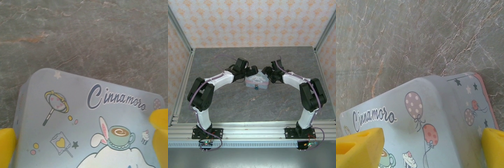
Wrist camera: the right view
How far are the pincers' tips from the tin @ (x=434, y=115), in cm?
Approximately 2.5 centimeters
